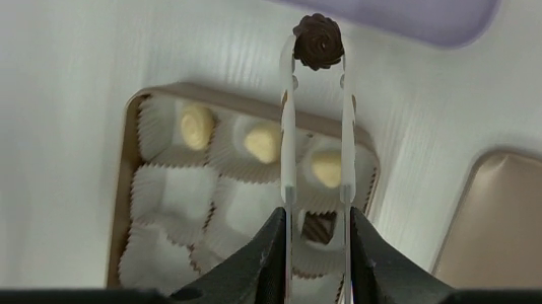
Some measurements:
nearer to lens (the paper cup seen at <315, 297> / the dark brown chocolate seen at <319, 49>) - the dark brown chocolate
